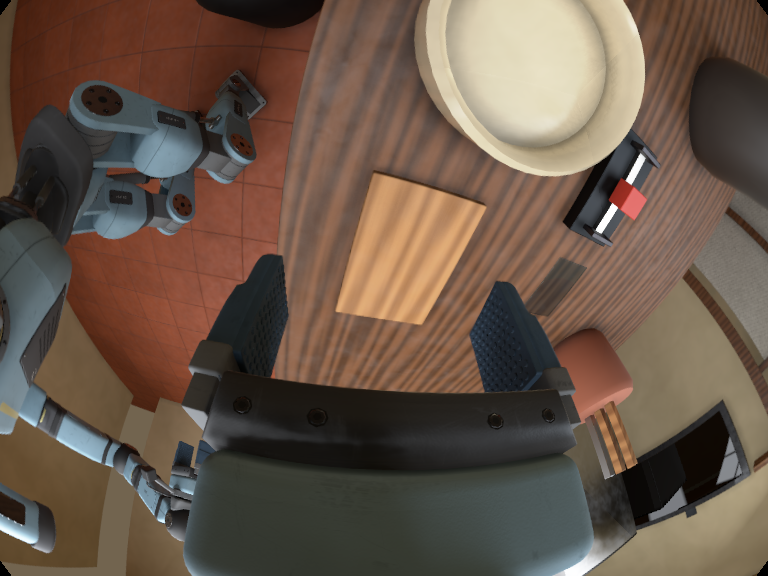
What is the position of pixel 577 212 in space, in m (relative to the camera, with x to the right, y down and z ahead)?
(0.335, -0.131, 0.401)

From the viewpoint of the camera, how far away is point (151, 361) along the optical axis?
2323 mm

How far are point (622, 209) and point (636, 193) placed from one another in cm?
4.0

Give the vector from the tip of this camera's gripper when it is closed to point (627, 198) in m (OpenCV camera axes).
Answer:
(0.390, -0.149, 0.190)

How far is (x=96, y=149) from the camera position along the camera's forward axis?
309 millimetres

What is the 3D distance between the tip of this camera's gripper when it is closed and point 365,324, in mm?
466

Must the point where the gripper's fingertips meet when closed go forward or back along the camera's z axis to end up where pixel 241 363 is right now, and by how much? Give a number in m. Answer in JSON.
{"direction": "back", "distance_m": 0.054}

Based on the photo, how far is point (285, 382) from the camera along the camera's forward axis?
6.3 centimetres

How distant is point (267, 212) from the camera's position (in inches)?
54.06

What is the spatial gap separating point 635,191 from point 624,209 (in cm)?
3.8

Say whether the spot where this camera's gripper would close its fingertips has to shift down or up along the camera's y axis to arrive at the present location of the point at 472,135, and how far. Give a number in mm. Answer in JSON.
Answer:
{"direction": "up", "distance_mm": 165}

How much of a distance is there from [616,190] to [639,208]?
0.056 m

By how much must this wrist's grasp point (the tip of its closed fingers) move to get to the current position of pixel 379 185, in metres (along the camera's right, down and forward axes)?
(-0.008, -0.146, 0.242)

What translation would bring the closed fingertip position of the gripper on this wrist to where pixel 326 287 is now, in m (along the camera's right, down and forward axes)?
(-0.107, -0.006, 0.383)

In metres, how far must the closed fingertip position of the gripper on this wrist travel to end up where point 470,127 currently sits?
0.224

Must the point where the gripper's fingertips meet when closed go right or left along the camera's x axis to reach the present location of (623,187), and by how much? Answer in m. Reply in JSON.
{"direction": "right", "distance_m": 0.391}

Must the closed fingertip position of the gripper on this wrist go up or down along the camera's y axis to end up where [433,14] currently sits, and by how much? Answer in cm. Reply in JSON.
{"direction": "up", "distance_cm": 25.4}

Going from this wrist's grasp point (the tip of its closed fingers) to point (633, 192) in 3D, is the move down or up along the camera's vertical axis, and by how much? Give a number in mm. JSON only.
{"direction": "up", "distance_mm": 159}

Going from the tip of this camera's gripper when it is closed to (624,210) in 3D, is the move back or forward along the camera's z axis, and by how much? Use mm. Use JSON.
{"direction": "forward", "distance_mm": 205}

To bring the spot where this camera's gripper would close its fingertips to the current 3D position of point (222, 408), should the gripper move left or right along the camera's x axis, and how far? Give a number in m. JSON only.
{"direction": "left", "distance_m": 0.039}
